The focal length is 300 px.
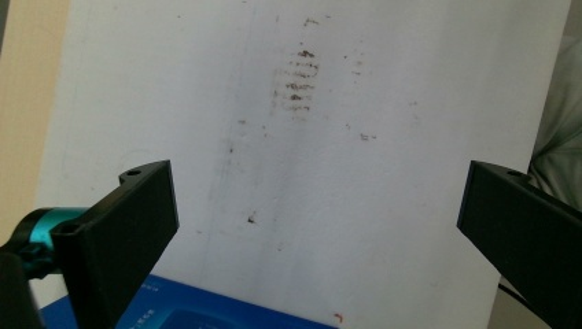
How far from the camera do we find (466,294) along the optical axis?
295 millimetres

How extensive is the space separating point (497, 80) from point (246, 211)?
11.12 inches

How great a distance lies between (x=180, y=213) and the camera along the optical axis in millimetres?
317

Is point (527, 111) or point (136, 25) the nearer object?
point (527, 111)

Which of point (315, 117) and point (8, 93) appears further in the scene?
point (8, 93)

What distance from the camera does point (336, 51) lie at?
0.300 meters

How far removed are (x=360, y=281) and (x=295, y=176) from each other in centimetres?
12.6

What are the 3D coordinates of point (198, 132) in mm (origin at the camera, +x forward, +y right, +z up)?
(313, -98, 34)

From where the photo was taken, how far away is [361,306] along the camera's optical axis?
30.4 centimetres

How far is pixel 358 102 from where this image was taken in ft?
0.983

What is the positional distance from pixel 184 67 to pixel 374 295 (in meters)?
0.307

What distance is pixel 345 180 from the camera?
11.91 inches

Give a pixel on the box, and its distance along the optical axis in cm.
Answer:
(206, 311), 28.2 cm

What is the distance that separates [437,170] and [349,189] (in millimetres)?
89

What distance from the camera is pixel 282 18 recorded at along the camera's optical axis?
0.304 meters

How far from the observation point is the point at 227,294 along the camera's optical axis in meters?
0.315

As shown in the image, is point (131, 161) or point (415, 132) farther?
point (131, 161)

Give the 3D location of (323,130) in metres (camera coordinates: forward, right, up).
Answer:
(0.303, 0.032, 0.034)
